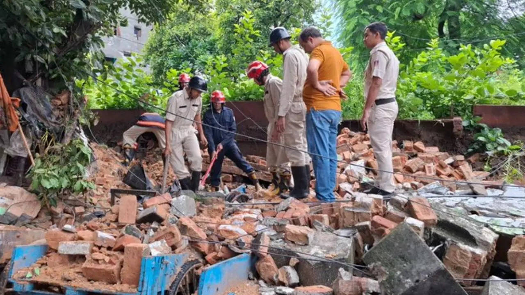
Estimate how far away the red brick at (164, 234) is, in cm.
388.7
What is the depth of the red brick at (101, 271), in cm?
353.3
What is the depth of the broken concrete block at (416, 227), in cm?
413.3
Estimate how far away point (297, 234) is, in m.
4.109
